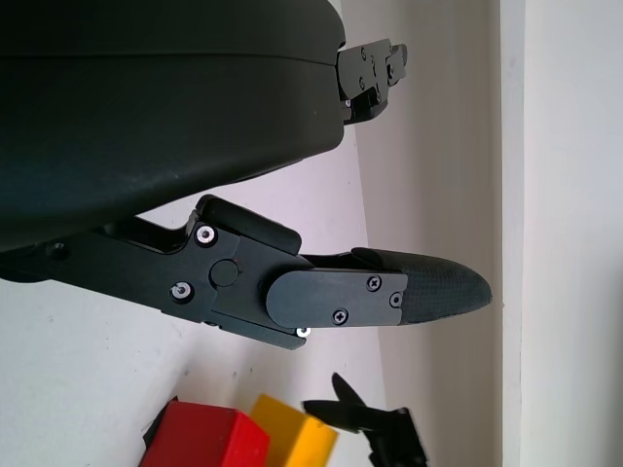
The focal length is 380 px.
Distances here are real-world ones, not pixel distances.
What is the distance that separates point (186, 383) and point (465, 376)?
0.630 m

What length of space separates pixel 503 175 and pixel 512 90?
120mm

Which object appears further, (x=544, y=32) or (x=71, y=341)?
(x=544, y=32)

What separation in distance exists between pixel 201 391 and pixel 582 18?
2.068ft

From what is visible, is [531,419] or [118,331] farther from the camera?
[531,419]

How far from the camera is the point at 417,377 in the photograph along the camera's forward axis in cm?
73.9

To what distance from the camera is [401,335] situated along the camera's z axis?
2.347 ft

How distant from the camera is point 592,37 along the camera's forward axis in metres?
0.506

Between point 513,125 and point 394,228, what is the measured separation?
23.4 cm

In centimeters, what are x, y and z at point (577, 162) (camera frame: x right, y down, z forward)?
(39.9, -10.0, 56.4)

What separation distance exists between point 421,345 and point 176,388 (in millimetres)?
584

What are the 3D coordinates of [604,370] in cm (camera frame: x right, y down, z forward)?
(52.1, 24.9, 67.2)

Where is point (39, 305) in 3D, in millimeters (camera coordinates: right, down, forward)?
(-109, 31, 153)

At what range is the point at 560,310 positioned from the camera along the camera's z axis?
0.653 m

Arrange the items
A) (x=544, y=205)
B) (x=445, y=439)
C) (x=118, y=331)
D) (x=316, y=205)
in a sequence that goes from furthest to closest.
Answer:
(x=445, y=439)
(x=544, y=205)
(x=316, y=205)
(x=118, y=331)

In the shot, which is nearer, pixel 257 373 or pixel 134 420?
pixel 134 420

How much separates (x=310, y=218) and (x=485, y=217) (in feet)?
1.082

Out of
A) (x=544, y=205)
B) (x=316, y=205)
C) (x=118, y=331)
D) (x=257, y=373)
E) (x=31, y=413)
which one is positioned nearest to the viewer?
(x=31, y=413)

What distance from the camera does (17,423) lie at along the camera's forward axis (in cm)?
14.3

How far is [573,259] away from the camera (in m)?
0.616

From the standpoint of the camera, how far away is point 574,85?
530 millimetres

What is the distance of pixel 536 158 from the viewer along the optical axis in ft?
1.890

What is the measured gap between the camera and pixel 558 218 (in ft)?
1.968
